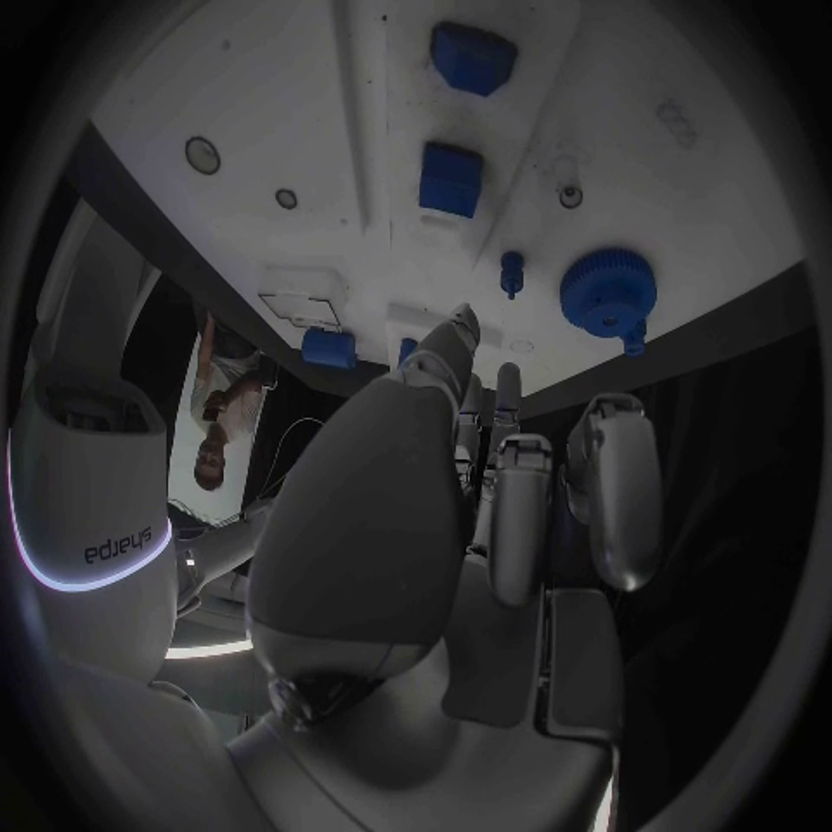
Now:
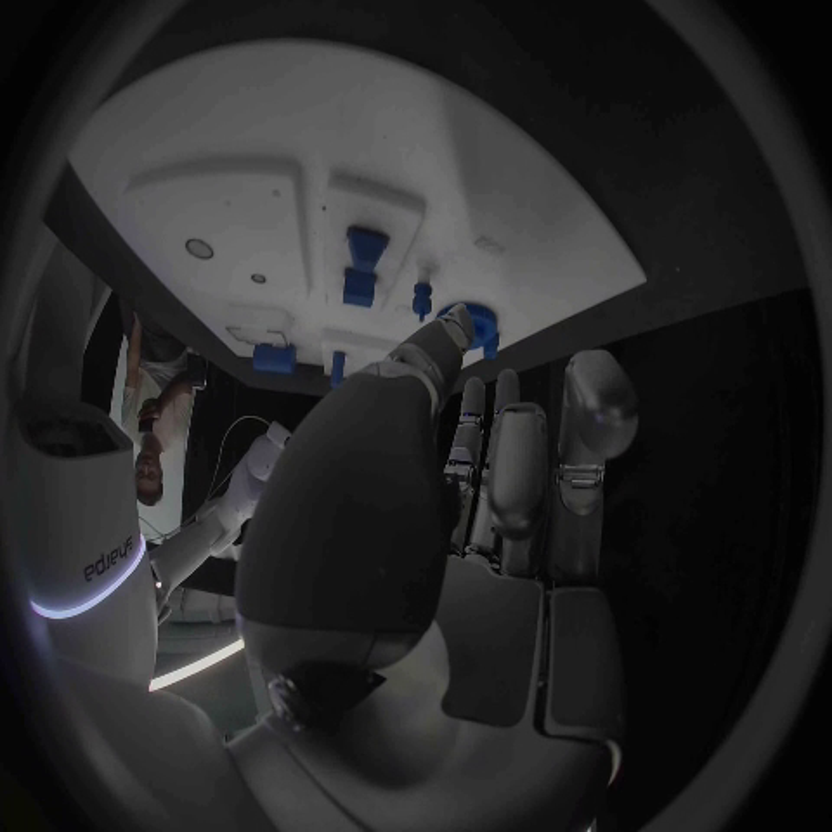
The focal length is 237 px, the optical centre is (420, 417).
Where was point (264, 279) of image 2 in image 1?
[295, 201]
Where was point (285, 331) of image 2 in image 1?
[334, 303]
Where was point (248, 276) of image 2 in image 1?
[272, 195]
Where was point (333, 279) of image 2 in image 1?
[403, 188]
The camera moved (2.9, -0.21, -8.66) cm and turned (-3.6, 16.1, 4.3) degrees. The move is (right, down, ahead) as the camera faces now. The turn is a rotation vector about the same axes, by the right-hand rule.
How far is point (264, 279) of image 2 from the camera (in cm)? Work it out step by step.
In image 1: (295, 201)
Lens distortion: too large to triangulate
Depth by eye ~ 15.6 cm
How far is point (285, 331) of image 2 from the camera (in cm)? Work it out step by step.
In image 1: (334, 303)
Lens distortion: too large to triangulate
Depth by eye ~ 23.3 cm
